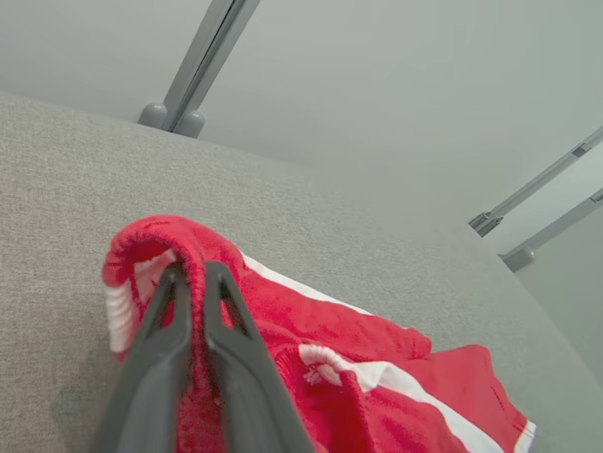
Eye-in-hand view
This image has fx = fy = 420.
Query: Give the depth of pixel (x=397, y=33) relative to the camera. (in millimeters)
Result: ~727 mm
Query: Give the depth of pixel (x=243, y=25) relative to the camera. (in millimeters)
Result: ~600 mm
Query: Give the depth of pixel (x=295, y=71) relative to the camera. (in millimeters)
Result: ~706 mm
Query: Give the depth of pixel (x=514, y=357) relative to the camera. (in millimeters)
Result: ~448 mm
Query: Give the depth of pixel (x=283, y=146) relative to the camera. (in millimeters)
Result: ~834 mm
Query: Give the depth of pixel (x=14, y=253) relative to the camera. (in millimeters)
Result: ~190 mm
